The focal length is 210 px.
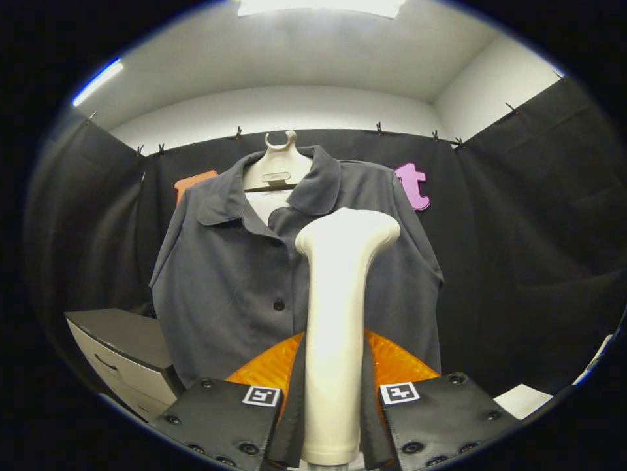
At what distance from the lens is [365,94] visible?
1.912 meters

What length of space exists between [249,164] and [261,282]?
25.1 cm

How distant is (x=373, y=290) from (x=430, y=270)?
0.266 ft

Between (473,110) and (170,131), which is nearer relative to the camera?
(473,110)

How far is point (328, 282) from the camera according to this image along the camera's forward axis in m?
0.129

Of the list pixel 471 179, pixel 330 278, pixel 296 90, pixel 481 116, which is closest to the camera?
pixel 330 278

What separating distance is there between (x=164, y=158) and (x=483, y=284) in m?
2.048

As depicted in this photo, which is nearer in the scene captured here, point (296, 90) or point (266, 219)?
point (266, 219)

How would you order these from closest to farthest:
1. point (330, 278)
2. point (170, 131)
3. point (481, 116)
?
point (330, 278)
point (481, 116)
point (170, 131)

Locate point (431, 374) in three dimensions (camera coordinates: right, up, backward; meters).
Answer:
(0.054, -0.075, -0.068)

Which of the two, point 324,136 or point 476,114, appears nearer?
point 324,136

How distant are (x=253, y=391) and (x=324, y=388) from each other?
0.118 ft

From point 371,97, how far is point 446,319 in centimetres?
254.6

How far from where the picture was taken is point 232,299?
0.277 meters

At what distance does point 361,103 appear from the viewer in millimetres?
1869

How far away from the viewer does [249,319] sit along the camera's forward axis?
26.7 cm

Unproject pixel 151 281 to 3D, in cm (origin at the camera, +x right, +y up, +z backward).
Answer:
(-26.4, -8.0, -26.5)

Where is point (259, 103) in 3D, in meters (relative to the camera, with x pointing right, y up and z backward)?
(-0.593, 1.559, -1.764)

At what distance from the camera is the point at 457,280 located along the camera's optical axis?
0.876 meters

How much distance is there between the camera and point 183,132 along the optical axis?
1.625 metres

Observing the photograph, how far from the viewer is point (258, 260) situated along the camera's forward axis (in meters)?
0.288

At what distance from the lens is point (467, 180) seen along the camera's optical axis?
994mm

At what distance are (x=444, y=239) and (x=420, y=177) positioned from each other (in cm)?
39.2
